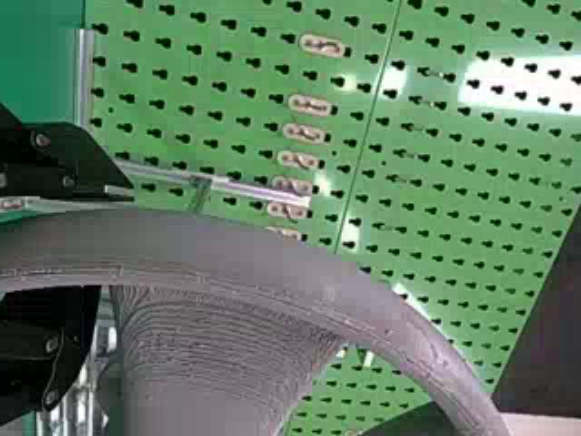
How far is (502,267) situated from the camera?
859 mm

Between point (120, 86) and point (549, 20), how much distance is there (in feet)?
2.47

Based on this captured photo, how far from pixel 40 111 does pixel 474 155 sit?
738 millimetres

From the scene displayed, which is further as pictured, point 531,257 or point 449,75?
point 531,257

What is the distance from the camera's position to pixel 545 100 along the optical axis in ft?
2.44

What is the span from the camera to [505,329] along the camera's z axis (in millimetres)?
909

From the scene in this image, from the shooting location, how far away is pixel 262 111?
69.0 cm

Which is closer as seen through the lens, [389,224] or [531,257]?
[389,224]

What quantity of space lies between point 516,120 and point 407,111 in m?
0.22

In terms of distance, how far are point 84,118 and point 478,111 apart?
701mm

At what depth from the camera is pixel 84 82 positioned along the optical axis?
0.63m

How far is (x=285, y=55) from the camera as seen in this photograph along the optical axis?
0.66 metres

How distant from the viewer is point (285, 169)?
72.8cm

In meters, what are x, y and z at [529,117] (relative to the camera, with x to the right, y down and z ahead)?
(0.455, -0.192, 0.745)

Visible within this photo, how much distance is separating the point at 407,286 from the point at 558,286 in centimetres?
45.1

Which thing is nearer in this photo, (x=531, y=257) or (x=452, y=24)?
(x=452, y=24)

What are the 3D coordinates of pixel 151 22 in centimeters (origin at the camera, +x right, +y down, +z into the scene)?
(-22.2, -31.2, 62.5)

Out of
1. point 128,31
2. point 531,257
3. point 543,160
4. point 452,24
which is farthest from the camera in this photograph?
point 531,257

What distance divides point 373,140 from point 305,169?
0.14 m

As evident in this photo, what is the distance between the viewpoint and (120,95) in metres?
0.66

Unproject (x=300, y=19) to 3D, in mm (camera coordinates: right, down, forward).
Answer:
(16, -328, 647)

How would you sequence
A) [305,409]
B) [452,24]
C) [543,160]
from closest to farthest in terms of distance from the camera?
[452,24], [543,160], [305,409]

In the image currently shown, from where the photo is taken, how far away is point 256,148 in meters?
0.71
